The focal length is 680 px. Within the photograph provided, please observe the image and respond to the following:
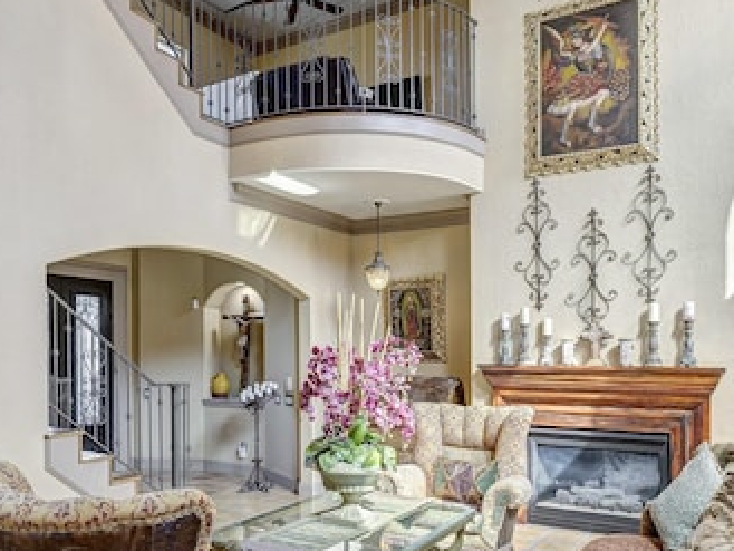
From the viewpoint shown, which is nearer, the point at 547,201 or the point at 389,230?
the point at 547,201

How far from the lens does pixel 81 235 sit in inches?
164

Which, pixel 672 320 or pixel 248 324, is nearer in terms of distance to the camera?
pixel 672 320

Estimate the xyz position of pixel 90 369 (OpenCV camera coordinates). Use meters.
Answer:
(-3.20, 1.08, 7.45)

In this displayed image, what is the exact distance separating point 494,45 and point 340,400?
423 centimetres

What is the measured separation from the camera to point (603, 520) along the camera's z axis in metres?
5.46

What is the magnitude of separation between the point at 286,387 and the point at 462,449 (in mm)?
2523

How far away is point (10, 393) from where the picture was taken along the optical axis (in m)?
3.70

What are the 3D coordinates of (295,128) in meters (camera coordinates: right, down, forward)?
(-0.57, -1.12, 5.33)

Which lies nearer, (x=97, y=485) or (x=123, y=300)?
(x=97, y=485)

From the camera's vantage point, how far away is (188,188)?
5.11 meters

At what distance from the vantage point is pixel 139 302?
25.5ft

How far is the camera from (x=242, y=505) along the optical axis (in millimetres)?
6032

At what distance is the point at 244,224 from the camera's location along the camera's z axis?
5754mm

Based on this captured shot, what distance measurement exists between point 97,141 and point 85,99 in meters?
0.27

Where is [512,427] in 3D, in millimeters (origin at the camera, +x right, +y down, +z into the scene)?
(1024, 1098, 4860)

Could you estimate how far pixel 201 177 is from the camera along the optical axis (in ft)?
17.2

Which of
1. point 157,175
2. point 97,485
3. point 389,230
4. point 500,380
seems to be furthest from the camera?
point 389,230

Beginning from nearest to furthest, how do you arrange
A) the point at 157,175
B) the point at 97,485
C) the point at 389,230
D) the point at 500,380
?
1. the point at 97,485
2. the point at 157,175
3. the point at 500,380
4. the point at 389,230

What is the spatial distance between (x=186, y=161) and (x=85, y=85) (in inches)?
37.6

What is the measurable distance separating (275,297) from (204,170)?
7.46 feet

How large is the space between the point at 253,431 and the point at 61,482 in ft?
12.2

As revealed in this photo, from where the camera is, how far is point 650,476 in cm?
547
